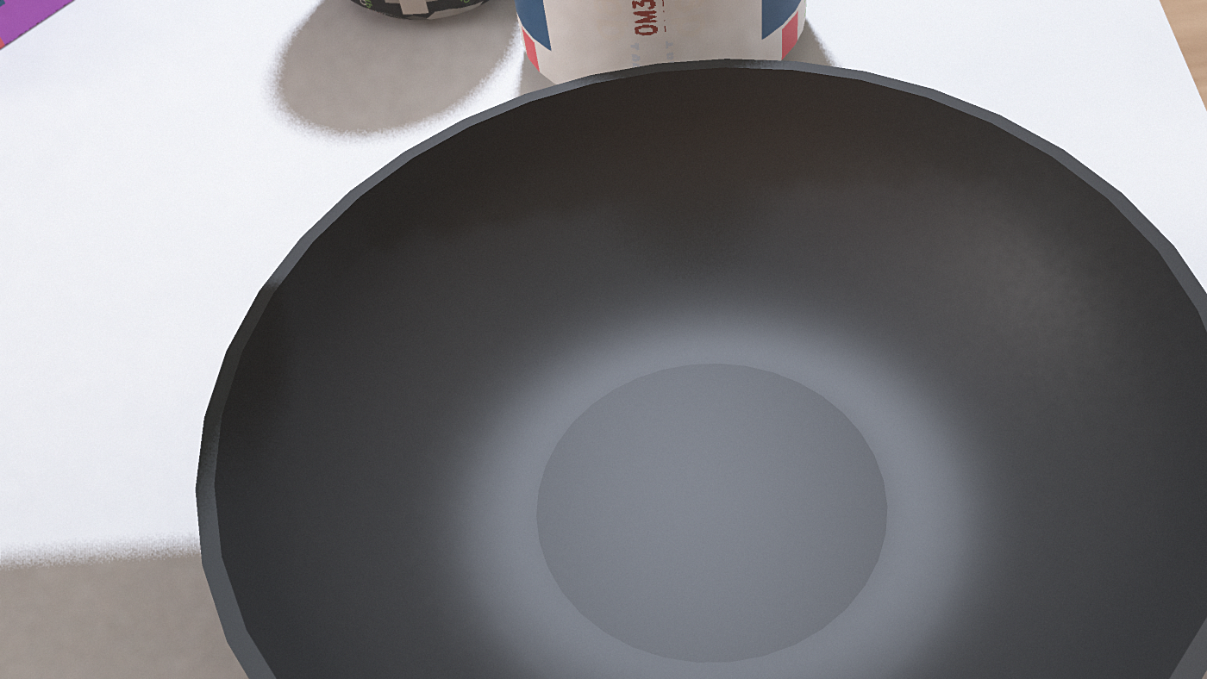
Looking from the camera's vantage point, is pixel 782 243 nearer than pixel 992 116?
No

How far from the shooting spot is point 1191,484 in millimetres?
170

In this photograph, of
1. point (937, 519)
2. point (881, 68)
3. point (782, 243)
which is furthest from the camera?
point (881, 68)

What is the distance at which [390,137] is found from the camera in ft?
0.988

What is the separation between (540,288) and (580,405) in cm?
2.8

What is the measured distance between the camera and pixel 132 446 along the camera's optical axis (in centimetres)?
24.1

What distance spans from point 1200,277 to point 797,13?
118 millimetres

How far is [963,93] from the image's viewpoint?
0.287m

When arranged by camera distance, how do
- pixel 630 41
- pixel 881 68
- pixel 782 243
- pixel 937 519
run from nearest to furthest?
pixel 937 519
pixel 782 243
pixel 630 41
pixel 881 68

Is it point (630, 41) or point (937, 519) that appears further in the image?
point (630, 41)

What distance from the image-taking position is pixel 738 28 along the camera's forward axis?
0.907 feet

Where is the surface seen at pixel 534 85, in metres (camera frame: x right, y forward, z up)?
(-0.019, 0.309, 0.070)

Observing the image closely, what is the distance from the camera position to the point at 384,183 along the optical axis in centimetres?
22.2

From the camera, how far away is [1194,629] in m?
0.147

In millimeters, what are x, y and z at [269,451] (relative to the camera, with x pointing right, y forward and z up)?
(-58, 195, -20)

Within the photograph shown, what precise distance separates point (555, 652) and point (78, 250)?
17.2cm

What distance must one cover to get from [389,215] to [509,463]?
55mm

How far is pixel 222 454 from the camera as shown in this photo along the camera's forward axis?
18.2 cm

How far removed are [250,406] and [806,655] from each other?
4.10 inches

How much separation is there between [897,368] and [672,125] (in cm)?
6.9

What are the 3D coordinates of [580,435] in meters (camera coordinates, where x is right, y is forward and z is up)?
(-0.005, 0.225, -0.019)

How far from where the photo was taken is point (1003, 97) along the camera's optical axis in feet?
0.934
